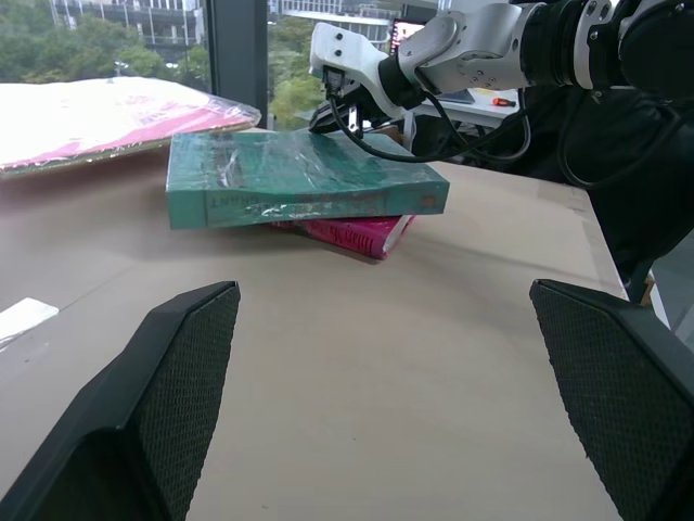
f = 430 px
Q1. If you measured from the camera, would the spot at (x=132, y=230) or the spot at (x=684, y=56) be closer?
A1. It looks like the spot at (x=684, y=56) is nearer.

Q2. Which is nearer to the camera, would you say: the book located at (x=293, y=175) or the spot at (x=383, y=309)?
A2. Pretty sure it's the spot at (x=383, y=309).

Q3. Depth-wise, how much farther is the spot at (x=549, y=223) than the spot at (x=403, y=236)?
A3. 3.0 inches behind.

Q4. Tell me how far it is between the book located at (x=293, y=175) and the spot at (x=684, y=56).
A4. My estimate is 11.0 inches.

